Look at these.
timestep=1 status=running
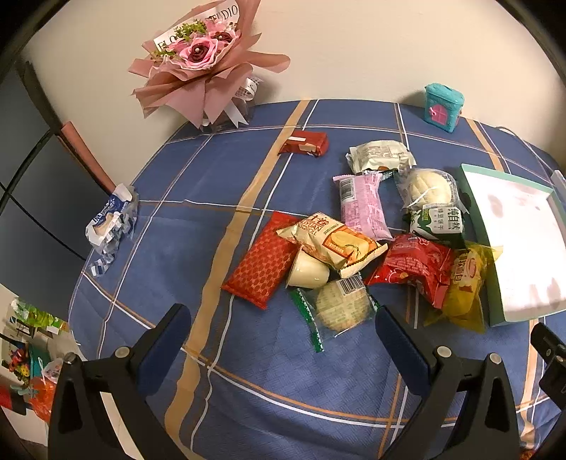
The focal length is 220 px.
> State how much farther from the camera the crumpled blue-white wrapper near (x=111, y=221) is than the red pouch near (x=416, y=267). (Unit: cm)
16.6 cm
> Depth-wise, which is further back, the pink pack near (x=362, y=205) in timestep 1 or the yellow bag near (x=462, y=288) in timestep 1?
the pink pack
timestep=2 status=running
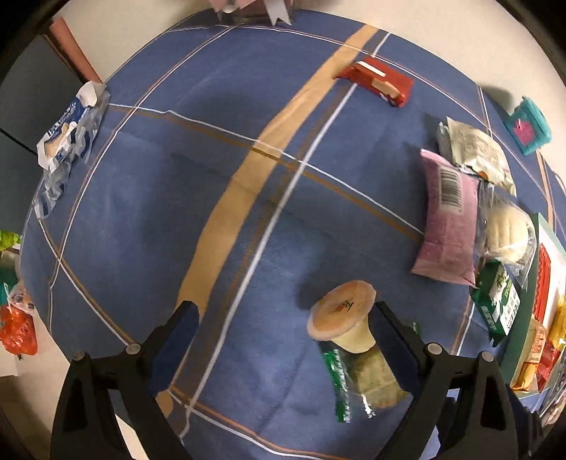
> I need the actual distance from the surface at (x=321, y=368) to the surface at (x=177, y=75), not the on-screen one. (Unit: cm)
35.7 cm
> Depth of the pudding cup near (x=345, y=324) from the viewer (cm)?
11.0 cm
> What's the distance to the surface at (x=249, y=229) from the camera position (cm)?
15.5 cm
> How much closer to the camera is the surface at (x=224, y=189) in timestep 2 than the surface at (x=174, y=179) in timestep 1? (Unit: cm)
25.0 cm
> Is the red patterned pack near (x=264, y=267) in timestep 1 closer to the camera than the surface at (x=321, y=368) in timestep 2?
nope
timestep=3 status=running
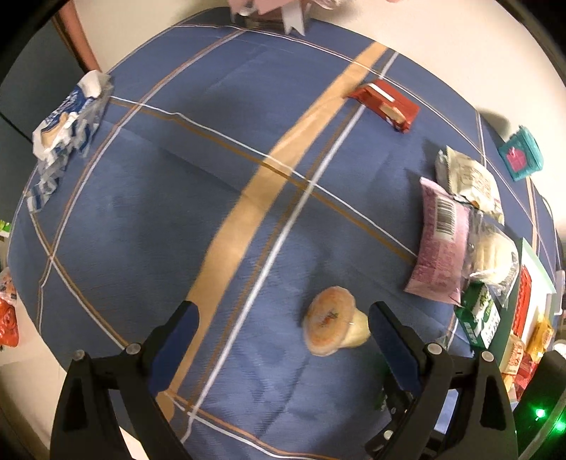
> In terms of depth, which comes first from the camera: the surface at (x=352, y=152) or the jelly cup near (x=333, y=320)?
the jelly cup near (x=333, y=320)
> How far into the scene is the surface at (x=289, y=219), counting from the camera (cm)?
16.7 cm
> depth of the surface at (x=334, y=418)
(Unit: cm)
13.6 cm
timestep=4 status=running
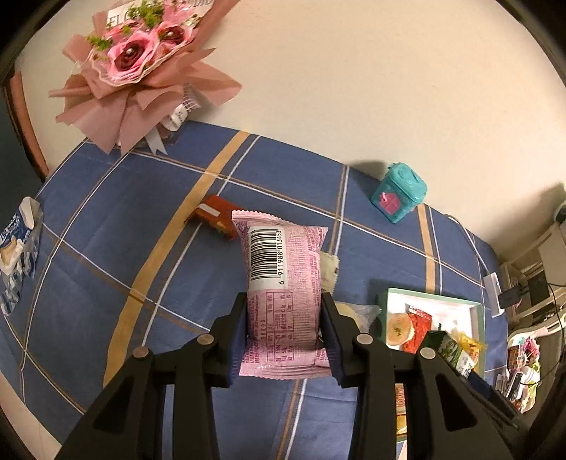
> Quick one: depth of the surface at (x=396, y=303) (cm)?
29.5 cm
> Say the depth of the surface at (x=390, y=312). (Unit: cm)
28.7 cm
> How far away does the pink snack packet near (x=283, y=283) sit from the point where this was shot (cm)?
10.6 cm
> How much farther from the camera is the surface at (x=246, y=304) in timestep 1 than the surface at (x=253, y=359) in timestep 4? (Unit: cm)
13.8 cm
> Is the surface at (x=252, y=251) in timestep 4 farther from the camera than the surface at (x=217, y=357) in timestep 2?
nope
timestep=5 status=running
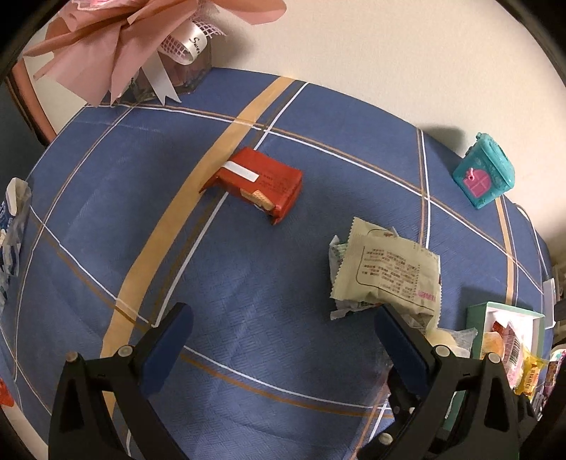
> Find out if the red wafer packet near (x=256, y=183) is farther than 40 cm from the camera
nope
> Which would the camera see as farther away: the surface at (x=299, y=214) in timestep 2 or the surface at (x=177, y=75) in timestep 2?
the surface at (x=177, y=75) in timestep 2
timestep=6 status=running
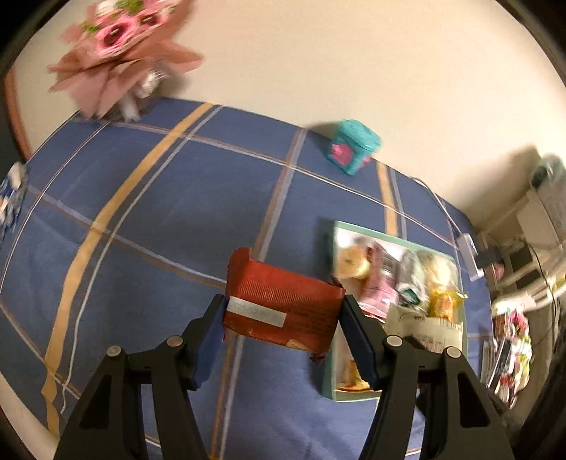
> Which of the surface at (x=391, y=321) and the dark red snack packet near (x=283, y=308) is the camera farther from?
the surface at (x=391, y=321)
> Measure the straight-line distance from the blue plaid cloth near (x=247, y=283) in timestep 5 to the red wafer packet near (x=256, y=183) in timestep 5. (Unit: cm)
7.8 cm
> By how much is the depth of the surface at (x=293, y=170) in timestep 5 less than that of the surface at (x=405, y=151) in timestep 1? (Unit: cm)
6.6 cm
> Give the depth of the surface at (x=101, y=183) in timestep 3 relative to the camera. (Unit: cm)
16.3 cm
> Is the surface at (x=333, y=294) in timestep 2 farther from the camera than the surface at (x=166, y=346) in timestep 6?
yep
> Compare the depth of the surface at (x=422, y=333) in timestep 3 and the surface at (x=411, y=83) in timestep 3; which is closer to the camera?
the surface at (x=422, y=333) in timestep 3
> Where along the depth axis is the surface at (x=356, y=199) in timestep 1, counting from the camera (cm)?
23.1 cm
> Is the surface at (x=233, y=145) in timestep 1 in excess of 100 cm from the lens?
nope
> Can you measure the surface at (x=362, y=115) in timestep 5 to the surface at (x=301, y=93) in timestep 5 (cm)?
9.3 cm
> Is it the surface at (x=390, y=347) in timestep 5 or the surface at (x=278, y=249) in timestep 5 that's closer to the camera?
the surface at (x=390, y=347) in timestep 5
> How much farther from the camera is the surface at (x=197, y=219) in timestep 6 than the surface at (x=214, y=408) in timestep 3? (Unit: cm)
13.9 cm
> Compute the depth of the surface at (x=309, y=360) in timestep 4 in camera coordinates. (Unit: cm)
9.6 cm
